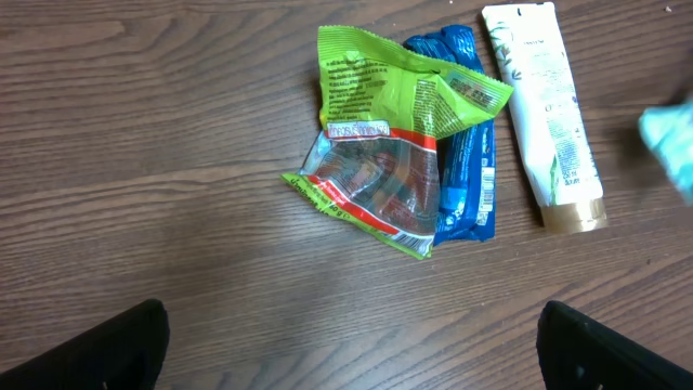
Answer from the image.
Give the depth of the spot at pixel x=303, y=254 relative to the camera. 29.0cm
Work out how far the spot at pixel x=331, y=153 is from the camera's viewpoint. 28.4cm
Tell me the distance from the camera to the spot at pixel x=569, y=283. 33.3cm
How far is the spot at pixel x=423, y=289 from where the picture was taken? 30.7cm
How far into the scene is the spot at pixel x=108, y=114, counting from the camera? 26.8cm
